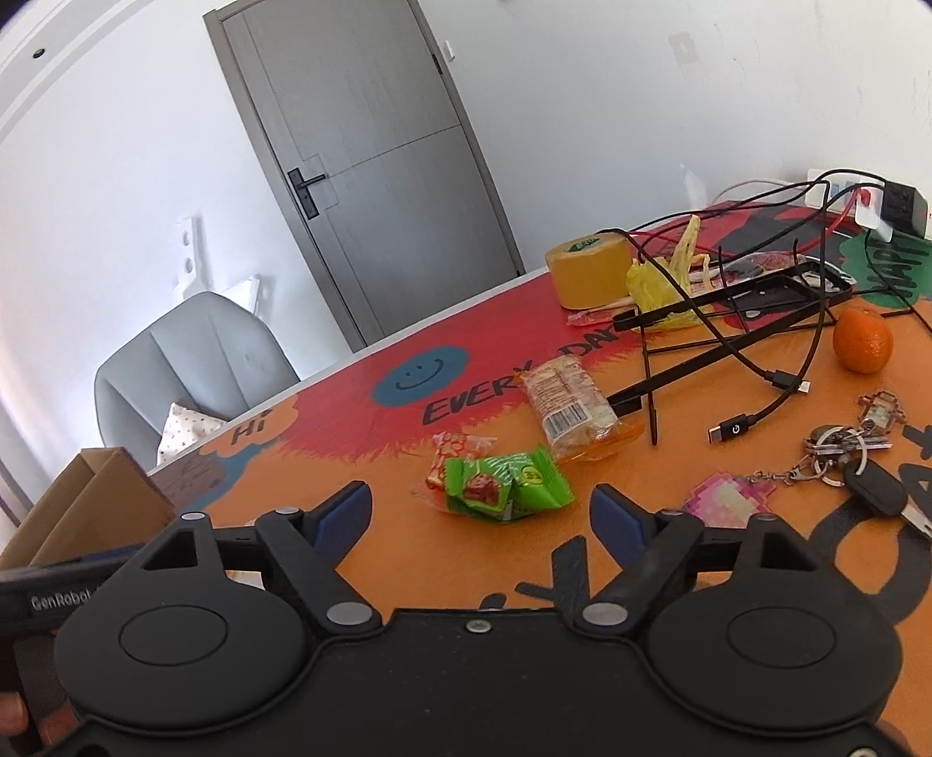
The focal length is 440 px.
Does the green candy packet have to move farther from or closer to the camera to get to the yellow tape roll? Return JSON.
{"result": "farther"}
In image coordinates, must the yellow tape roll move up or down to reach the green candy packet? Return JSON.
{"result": "down"}
